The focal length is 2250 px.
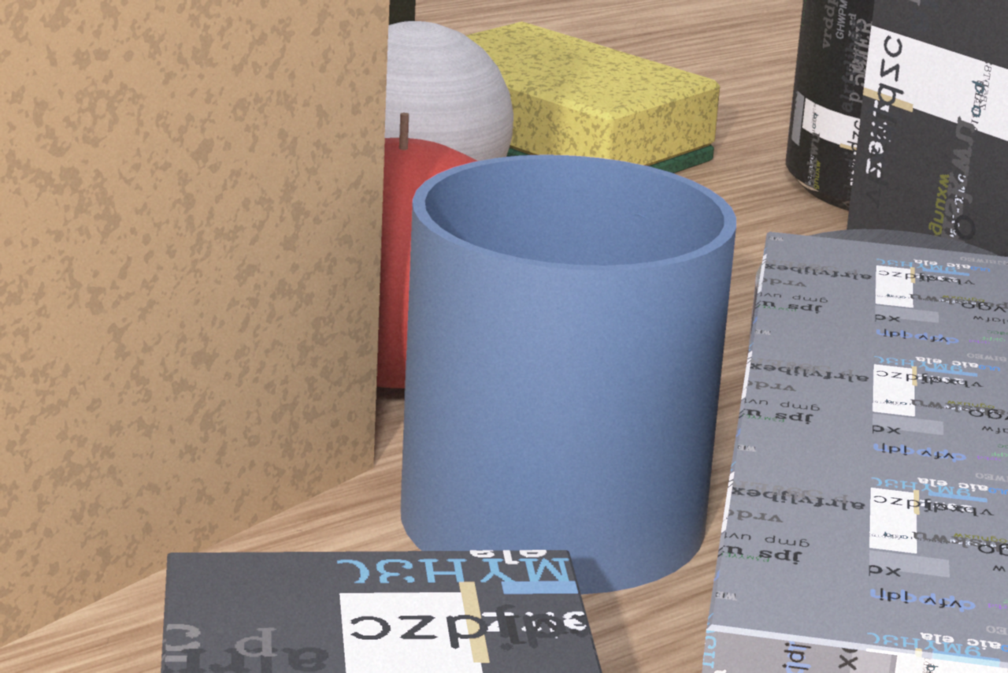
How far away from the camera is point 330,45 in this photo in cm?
53.8

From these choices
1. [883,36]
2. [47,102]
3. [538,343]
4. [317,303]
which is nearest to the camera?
[47,102]

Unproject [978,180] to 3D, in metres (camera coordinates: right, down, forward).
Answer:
(0.147, -0.048, 0.700)

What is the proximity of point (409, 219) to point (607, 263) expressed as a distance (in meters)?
0.057

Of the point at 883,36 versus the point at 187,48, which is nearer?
the point at 187,48

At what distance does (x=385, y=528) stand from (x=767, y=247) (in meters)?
0.121

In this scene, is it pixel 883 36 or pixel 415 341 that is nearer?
pixel 415 341

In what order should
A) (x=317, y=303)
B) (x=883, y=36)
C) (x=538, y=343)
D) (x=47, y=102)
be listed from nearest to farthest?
(x=47, y=102) → (x=538, y=343) → (x=317, y=303) → (x=883, y=36)

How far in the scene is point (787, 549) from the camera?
0.429 m

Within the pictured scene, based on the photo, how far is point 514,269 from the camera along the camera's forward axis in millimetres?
515

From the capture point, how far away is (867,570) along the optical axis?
0.423m

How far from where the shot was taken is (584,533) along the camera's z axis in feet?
1.770

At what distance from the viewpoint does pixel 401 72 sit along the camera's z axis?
734 mm

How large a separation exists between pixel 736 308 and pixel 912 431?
23.9 cm

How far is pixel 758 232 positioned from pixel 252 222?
28.6 cm

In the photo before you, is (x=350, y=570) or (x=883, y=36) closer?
(x=350, y=570)

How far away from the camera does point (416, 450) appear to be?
1.823ft

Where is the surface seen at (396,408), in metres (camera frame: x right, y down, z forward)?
(-0.030, 0.020, 0.636)

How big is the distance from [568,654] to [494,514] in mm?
77

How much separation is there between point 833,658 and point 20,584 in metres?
0.201

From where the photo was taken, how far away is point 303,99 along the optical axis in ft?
1.759

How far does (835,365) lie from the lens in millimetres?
509

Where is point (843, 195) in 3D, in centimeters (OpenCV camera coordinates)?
(12.0, -5.0, 79.6)
